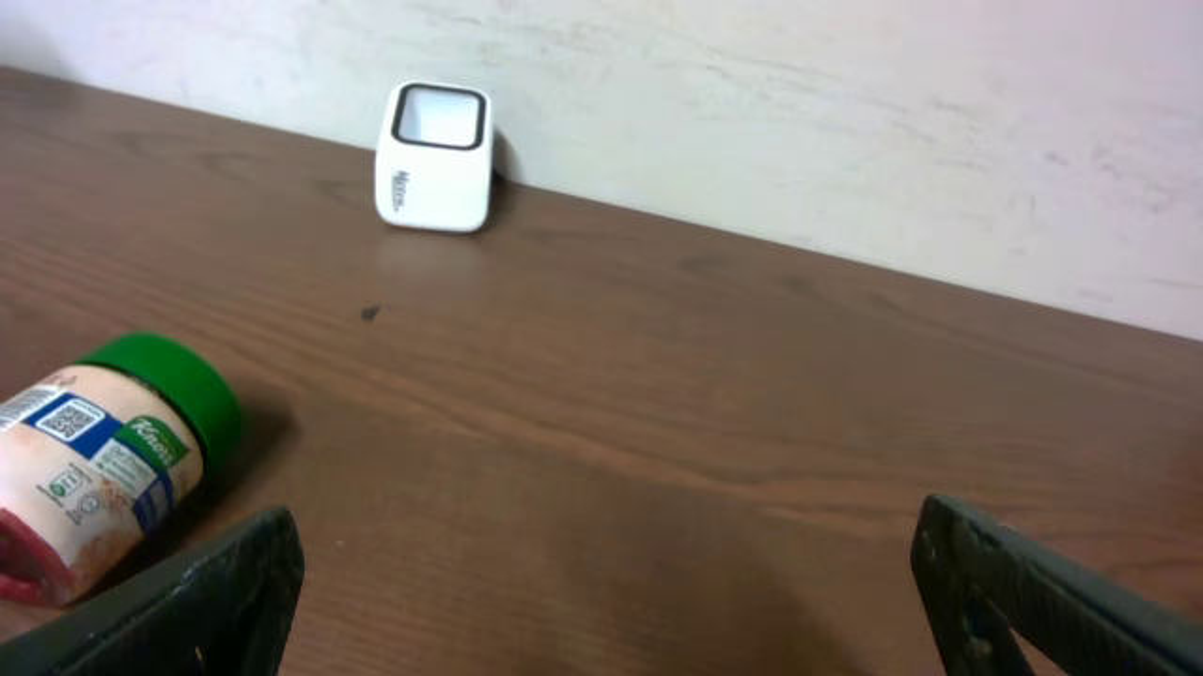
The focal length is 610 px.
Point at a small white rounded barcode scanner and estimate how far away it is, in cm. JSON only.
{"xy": [437, 130], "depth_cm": 49.3}
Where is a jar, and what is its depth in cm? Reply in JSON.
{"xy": [119, 430], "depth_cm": 21.0}
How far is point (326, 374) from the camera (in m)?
0.34
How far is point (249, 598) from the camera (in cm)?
8.2
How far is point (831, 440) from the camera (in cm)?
35.7
